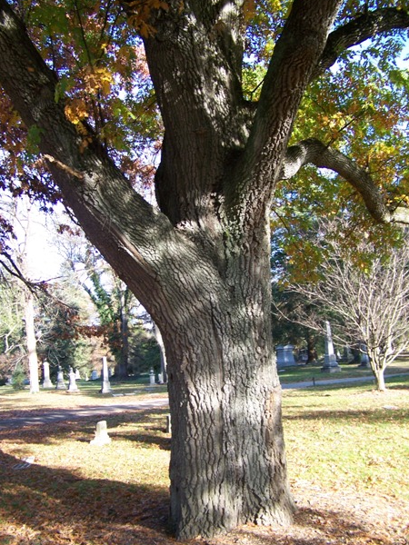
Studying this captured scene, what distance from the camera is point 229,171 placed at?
4.56m

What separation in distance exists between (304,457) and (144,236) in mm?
4665

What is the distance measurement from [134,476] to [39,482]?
1.32m

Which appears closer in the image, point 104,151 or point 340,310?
point 104,151

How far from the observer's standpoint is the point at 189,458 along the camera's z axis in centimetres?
410

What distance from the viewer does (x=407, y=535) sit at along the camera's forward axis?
407cm

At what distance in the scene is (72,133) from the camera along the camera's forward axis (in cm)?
421

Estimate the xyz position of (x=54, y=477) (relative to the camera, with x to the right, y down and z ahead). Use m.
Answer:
(-2.15, 2.94, 6.80)

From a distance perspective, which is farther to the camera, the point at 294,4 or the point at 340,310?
the point at 340,310

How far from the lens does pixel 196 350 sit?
4.12 meters

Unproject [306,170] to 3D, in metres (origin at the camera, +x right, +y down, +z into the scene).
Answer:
(1.84, -1.84, 8.60)

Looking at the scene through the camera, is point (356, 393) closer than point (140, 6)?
No

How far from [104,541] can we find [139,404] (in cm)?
1360

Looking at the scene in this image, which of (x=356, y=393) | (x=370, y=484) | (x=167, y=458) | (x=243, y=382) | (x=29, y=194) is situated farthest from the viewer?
(x=356, y=393)

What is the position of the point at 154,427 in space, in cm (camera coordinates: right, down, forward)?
(-118, 362, 1108)

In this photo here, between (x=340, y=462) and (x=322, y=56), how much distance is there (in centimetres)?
517

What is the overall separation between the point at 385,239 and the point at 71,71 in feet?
20.3

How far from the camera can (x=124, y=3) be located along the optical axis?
4.66 meters

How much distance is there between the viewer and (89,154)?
4174 mm

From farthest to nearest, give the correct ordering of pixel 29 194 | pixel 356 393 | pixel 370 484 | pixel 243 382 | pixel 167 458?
pixel 356 393
pixel 29 194
pixel 167 458
pixel 370 484
pixel 243 382

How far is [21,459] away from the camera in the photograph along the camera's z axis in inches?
322

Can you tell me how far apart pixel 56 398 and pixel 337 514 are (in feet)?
64.9

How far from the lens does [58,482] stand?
21.3ft
